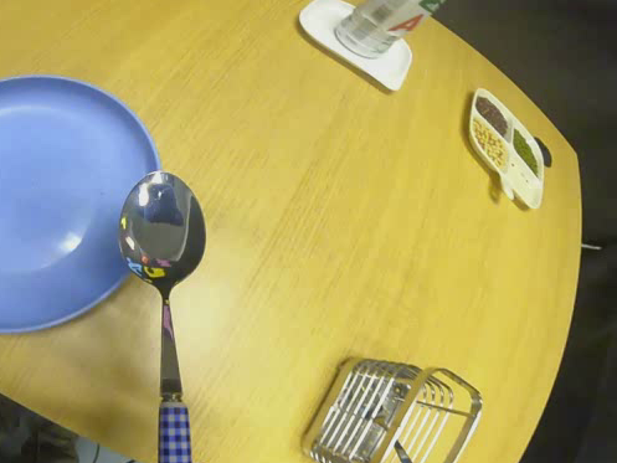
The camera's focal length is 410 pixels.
Give me the depth of the blue plate. I need it in mm. Not visible? Then just say 'skip'.
229
Point to the tabletop. Not visible? Then just say 'skip'.
<319, 211>
does the spot at <98, 221> exceed 200 mm in distance from the camera
Yes
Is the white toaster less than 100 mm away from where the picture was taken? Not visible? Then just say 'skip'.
skip
